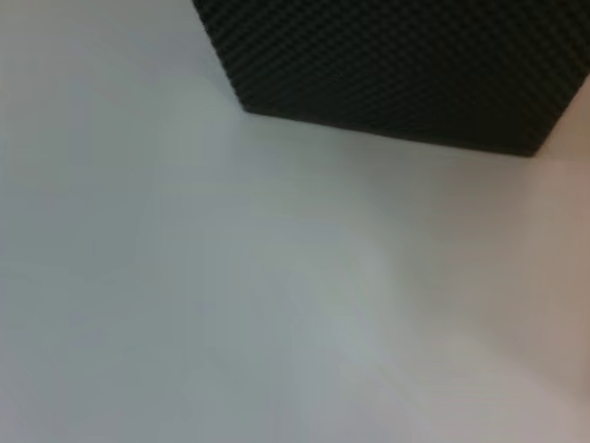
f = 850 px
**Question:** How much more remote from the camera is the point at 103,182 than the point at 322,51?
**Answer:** 4.8 cm.

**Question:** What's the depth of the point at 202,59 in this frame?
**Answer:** 21.4 cm.

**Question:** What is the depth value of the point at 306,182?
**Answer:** 20.5 cm.

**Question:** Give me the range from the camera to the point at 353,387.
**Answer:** 19.3 cm.

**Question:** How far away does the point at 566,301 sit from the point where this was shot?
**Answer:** 19.3 cm.

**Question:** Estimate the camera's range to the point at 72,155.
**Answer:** 21.2 cm.

